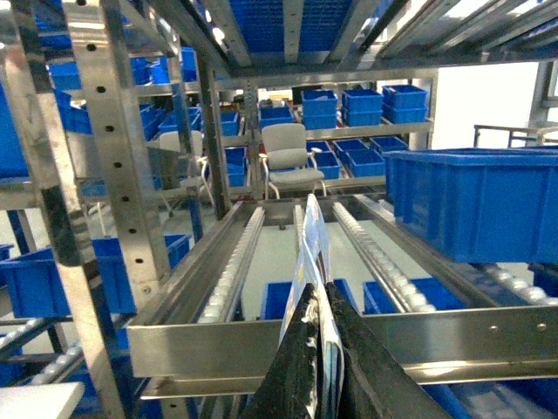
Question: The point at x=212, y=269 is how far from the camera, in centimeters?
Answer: 74.9

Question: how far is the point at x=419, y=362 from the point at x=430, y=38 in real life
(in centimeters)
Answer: 97.6

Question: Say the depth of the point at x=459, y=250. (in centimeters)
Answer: 57.8

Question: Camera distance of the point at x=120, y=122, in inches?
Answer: 18.5

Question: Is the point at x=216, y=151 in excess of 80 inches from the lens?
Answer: Nope.

